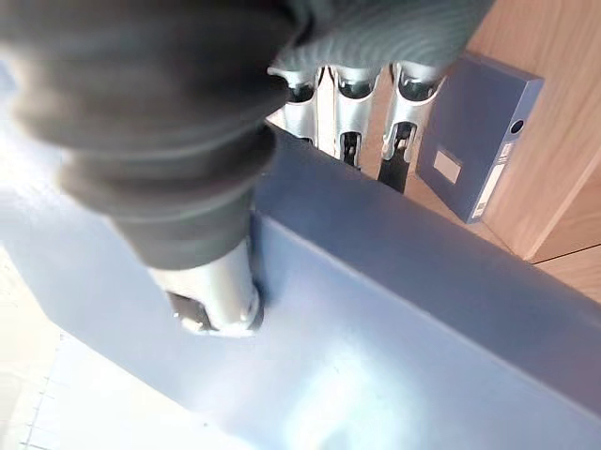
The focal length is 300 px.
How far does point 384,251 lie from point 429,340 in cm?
3.0

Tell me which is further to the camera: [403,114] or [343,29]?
[403,114]

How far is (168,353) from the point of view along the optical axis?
15.9 centimetres

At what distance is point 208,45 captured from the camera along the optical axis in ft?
0.158

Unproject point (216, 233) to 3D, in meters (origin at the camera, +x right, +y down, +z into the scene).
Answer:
(-0.018, -0.002, 0.076)

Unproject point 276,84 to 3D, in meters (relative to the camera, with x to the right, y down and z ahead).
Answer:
(-0.002, -0.033, 0.064)

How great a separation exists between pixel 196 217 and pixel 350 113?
4.36 inches

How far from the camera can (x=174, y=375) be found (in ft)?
0.560

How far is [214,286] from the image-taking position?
0.086 metres

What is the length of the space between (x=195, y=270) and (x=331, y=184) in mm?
53

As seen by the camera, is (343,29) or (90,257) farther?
(90,257)

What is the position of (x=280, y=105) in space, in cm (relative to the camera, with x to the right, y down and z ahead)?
(-0.1, -3.0, 6.7)

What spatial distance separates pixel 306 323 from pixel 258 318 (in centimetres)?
1.8

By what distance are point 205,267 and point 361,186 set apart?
0.059 metres

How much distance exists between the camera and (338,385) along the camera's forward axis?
0.121 meters

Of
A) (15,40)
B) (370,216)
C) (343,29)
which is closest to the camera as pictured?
(15,40)

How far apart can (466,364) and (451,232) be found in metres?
0.041

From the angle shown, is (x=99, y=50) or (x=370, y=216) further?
(x=370, y=216)

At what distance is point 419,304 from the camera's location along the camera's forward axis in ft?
0.283

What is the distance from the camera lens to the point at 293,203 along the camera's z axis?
0.094 meters

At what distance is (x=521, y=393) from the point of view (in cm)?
8.6

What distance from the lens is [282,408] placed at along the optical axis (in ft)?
0.495

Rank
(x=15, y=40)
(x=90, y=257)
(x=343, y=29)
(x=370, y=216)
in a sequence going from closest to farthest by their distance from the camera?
(x=15, y=40)
(x=343, y=29)
(x=370, y=216)
(x=90, y=257)
